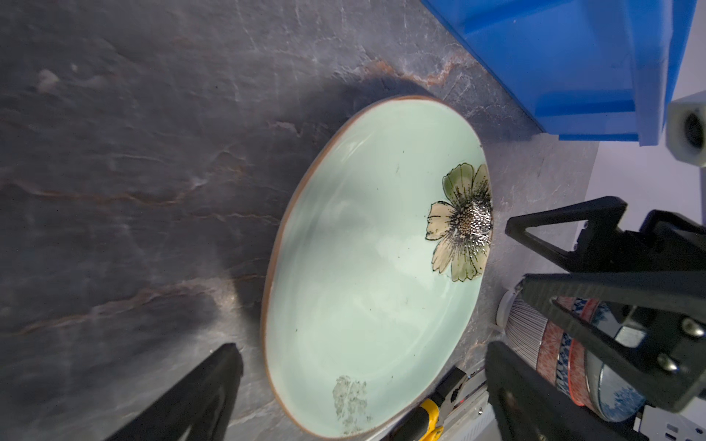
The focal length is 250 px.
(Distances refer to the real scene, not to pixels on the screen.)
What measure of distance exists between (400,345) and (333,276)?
0.088m

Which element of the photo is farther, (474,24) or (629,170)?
(629,170)

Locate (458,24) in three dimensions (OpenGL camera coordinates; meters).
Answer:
(0.064, 0.115, -0.158)

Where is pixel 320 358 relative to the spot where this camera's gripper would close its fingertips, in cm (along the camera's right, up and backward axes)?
(-2.0, -2.2, -4.2)

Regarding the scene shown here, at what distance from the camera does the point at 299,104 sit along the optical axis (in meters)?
0.116

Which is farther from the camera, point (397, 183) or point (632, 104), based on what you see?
point (632, 104)

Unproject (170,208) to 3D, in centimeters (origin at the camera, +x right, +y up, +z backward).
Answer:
(-7.0, 0.3, -9.3)

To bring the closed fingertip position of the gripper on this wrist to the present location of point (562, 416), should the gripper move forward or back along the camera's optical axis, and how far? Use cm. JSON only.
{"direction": "back", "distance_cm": 3.3}

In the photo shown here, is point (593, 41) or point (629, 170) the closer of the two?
point (593, 41)

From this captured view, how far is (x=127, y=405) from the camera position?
97mm

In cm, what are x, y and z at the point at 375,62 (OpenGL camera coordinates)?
(1.0, 8.0, -13.8)

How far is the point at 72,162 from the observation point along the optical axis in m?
0.076

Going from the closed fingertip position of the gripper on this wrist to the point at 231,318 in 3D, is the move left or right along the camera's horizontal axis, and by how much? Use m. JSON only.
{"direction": "left", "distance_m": 0.058}

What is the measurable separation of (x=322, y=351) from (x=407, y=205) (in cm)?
9.6

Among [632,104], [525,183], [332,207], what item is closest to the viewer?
[332,207]

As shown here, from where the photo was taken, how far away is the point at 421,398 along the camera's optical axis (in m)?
0.245

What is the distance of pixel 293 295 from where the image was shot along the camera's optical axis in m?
0.117

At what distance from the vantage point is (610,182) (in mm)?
543

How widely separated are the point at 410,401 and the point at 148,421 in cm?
17.4

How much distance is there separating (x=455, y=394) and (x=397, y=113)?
10.80 inches

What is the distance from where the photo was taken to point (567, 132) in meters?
0.289

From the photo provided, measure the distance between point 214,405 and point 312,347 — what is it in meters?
0.055

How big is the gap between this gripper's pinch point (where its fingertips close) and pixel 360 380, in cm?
8.2

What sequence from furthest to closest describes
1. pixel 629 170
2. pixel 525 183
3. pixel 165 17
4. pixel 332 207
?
pixel 629 170 > pixel 525 183 > pixel 332 207 > pixel 165 17

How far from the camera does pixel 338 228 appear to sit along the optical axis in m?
0.133

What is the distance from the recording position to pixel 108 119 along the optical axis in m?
0.079

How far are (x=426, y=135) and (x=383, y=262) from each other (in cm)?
7.8
